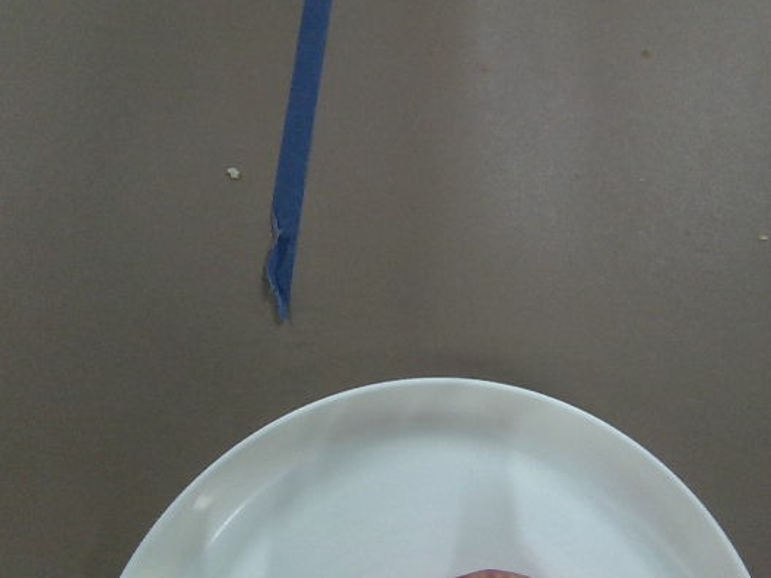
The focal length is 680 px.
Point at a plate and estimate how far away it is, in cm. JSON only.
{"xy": [330, 494], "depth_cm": 19.4}
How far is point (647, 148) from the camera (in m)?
0.23
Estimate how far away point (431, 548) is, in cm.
19.4
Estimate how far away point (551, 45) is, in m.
0.24
